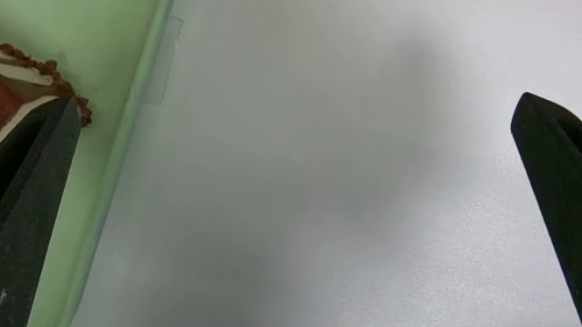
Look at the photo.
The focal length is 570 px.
[request] How far into the scene is the spot at pixel (x=458, y=309), counting from the camera? I need it in cm. Round it.
[reply] 19
[request] Depth estimate for the spot at pixel (x=191, y=222), please. I need it in cm. Round it.
[reply] 19
[request] How far does the spot at pixel (x=330, y=326) lie from the point of view of this shot? I need it in cm. Round it.
[reply] 19
[request] How far into the scene is the spot at pixel (x=553, y=282), counting from the camera? I need it in cm. Round it.
[reply] 19
[request] Estimate how far from the lens the spot at pixel (x=235, y=315) is. I need it in cm. Round it.
[reply] 19
[request] For this image, determine the depth of the spot at pixel (x=337, y=237). I need it in cm. Round it.
[reply] 19
[request] How far back from the lens is the spot at pixel (x=3, y=38)? I need it in cm. Round it.
[reply] 19
